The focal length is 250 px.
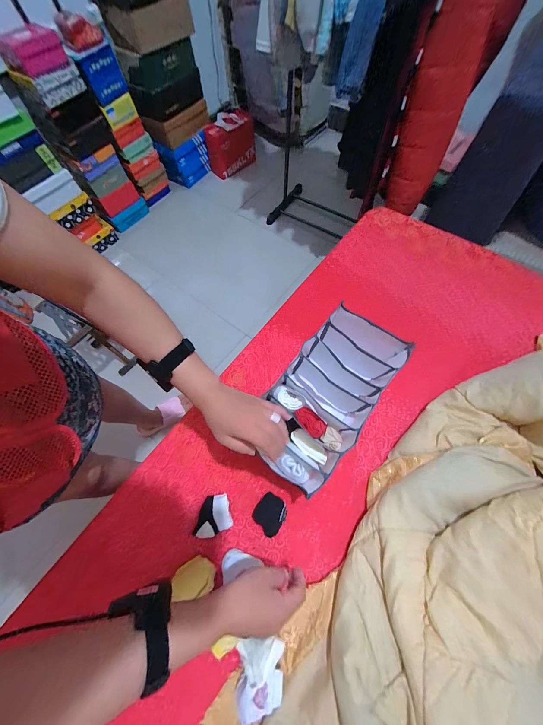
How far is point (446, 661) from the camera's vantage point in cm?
36.3

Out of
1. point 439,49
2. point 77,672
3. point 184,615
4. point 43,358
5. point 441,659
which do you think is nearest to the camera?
point 77,672

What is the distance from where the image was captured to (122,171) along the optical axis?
1.307m

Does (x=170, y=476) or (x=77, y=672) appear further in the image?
(x=170, y=476)

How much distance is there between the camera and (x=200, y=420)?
0.563 metres

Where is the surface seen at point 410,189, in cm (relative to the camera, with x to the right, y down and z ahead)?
(49.3, -61.5, 87.7)

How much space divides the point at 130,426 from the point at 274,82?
1844 mm

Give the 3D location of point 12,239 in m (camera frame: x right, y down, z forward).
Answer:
(-0.240, -0.114, 0.229)

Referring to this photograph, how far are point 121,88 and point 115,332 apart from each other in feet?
4.828

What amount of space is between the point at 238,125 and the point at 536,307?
1.709 metres

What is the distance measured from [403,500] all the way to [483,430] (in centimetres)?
22.6

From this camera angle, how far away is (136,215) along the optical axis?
1445mm

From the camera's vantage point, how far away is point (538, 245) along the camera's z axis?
2.892 ft

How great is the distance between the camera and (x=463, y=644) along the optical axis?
1.237ft

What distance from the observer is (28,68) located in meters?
0.972

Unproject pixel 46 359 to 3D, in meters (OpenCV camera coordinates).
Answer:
(-0.431, -0.005, 0.472)

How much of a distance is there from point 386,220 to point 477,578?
87.5 cm

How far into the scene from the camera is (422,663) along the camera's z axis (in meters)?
0.359

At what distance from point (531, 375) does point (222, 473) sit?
2.116ft

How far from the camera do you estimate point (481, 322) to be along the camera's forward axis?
65.6cm

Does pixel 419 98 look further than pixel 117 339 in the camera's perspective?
Yes

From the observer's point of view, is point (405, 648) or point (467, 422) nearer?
point (405, 648)

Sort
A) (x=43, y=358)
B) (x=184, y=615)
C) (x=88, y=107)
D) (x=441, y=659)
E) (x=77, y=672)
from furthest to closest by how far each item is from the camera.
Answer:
(x=88, y=107)
(x=43, y=358)
(x=441, y=659)
(x=184, y=615)
(x=77, y=672)
